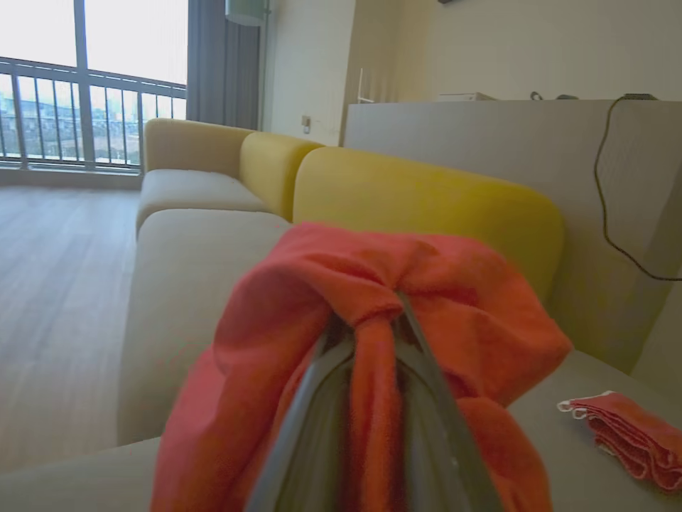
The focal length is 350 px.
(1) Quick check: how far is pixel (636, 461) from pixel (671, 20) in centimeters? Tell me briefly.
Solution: Around 108.5 centimeters, point to point.
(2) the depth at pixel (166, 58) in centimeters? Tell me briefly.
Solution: 335.1 centimeters or so.
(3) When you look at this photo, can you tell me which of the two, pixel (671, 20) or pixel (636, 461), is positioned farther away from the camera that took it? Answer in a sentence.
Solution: The farther one is pixel (671, 20).
